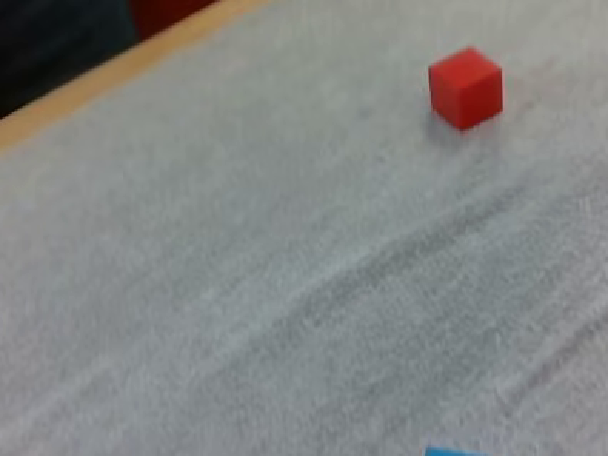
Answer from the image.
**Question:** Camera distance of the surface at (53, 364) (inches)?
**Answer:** About 22.2 inches

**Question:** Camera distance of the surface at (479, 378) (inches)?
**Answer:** About 19.5 inches

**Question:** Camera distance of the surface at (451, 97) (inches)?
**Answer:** About 24.6 inches

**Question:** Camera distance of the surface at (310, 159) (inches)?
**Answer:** About 25.2 inches

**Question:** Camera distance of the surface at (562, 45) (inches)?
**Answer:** About 26.3 inches

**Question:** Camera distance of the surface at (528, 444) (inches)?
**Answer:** About 18.3 inches

